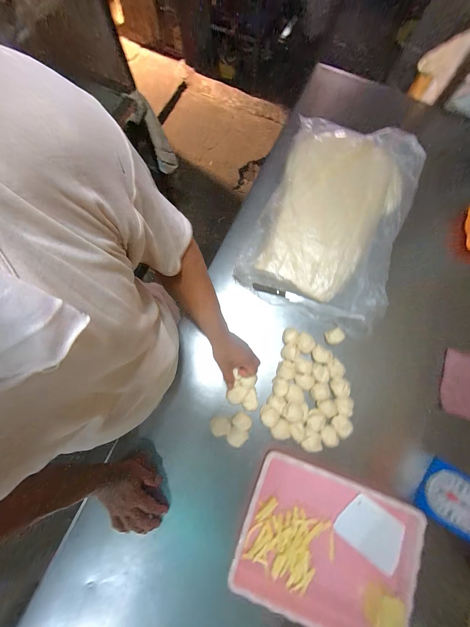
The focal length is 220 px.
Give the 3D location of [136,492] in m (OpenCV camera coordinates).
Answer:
(-0.222, 0.402, 0.483)

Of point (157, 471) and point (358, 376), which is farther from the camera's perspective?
point (358, 376)

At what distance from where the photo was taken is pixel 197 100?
183.2 cm

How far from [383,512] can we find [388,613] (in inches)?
6.75

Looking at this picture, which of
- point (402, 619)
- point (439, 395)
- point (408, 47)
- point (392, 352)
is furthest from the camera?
point (408, 47)

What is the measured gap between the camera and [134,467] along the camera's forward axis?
1.643 feet

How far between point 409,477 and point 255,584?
41.9 cm

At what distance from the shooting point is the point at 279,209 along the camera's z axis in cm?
58.7

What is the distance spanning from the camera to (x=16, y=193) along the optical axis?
0.385 ft

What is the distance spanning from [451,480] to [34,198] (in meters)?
0.815

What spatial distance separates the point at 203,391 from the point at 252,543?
1.107ft

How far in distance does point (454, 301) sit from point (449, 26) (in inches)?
63.02

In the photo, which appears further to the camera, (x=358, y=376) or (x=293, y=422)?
(x=358, y=376)

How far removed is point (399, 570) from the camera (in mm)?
472

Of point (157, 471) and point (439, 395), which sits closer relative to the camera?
point (157, 471)

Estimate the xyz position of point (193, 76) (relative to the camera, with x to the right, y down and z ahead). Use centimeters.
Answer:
(-32.3, -185.5, 168.5)

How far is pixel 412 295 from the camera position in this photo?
67.6 centimetres

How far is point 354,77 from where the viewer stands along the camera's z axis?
2.687ft

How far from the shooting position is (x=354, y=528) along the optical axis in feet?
1.625

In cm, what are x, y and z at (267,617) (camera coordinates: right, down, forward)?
(7.8, 72.3, 51.1)

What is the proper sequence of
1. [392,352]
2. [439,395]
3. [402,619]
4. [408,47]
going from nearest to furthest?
1. [402,619]
2. [439,395]
3. [392,352]
4. [408,47]

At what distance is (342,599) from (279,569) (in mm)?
149

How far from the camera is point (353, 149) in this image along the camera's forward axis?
622 millimetres
